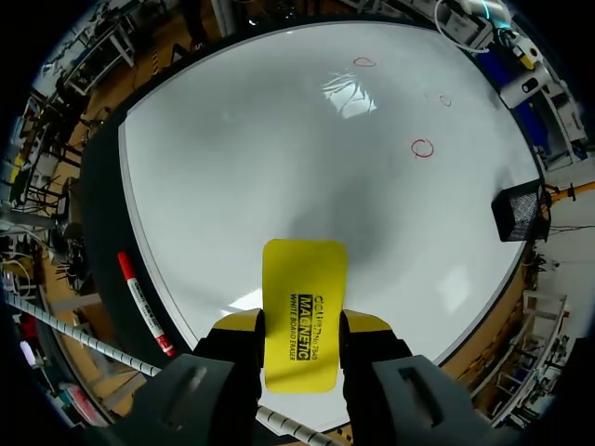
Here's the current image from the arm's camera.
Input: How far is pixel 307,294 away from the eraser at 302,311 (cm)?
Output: Roughly 1.0 cm
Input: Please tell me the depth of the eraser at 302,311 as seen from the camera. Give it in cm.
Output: Roughly 9.7 cm
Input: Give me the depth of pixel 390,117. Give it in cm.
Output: Roughly 20.0 cm
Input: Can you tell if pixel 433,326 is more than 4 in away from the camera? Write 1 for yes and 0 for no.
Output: 1
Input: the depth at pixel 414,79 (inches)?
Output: Roughly 8.3 in
